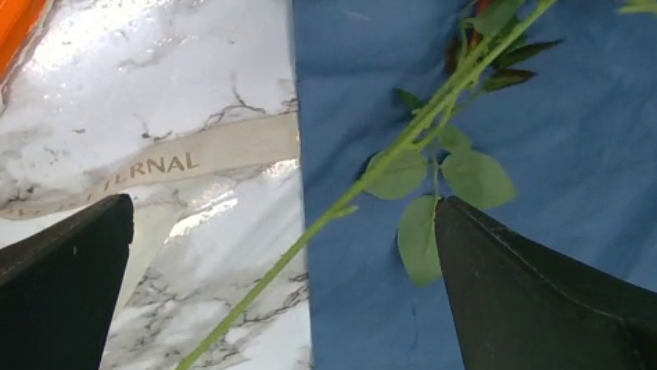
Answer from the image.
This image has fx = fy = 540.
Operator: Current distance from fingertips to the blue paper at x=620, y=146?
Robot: About 279 millimeters.
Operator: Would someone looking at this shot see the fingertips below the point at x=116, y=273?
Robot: No.
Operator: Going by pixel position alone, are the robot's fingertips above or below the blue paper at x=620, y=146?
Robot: Below.
